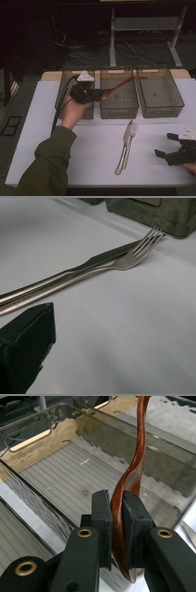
**depth of the steel knife located at <48, 280>
I need it in cm.**
20

**Of the two, pixel <20, 271> and pixel <138, 279>, which is closest to the camera?**
pixel <138, 279>

**What's the spatial distance between the steel knife located at <48, 280> and pixel <20, 271> in cm?**
6

**Is pixel <157, 248> at less than 13 cm from the camera? True or false?**
false

**Q: distance between pixel <4, 217> and pixel <66, 381> in cm?**
35

